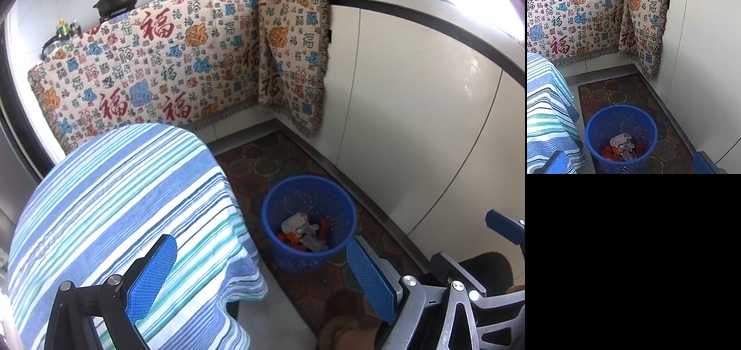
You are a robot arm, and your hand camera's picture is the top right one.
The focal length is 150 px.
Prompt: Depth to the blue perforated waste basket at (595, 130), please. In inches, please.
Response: 22.5 inches.

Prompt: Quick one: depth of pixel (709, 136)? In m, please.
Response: 0.527 meters.

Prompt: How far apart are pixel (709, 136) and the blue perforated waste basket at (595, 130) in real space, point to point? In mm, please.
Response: 451 millimeters.

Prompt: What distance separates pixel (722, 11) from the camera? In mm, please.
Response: 366 millimeters.

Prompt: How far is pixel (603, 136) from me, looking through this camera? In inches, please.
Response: 25.4 inches.

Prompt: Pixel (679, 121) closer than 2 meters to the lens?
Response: Yes.

